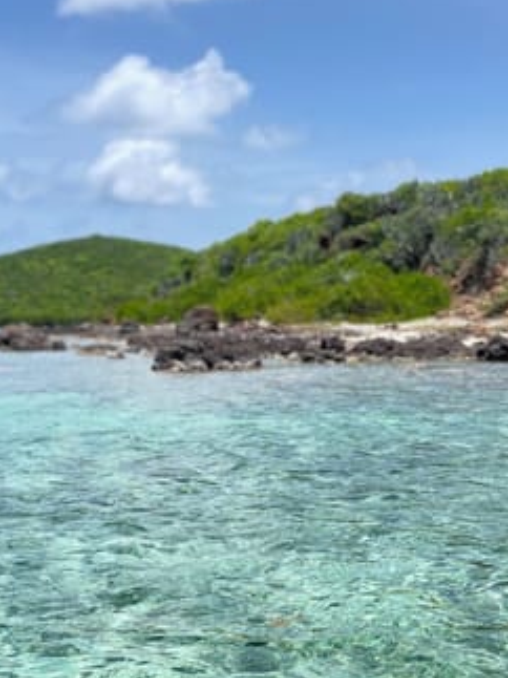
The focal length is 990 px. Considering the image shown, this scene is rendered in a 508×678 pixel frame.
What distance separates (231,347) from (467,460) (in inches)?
1288

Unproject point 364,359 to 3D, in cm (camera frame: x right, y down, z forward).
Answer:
(552, 109, 4957)

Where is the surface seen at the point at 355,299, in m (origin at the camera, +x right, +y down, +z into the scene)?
(7.61, -2.91, 74.29)

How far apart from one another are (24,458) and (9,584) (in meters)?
10.2

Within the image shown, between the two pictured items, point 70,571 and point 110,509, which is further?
point 110,509

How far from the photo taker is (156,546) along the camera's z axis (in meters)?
12.8

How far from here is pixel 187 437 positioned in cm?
2378

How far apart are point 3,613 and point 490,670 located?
498cm

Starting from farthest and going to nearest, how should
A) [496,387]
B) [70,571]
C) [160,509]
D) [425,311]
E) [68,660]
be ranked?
[425,311] → [496,387] → [160,509] → [70,571] → [68,660]

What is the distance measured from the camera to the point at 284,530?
13.7 metres

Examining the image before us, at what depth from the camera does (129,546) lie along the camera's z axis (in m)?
12.8

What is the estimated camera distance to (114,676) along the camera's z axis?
8.29 m

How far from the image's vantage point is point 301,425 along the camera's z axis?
2560 centimetres

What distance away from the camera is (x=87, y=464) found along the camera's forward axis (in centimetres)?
2017

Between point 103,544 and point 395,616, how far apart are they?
4663 mm

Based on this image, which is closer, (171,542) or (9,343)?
(171,542)

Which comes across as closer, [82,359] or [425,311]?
[82,359]

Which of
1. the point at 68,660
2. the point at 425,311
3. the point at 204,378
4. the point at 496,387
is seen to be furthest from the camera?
the point at 425,311

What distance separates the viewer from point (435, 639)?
361 inches

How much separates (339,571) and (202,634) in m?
2.60

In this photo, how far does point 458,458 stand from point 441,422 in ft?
18.5

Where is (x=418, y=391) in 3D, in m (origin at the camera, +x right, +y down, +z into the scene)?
(5.62, 1.81, 33.63)

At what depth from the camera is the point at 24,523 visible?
14.3m
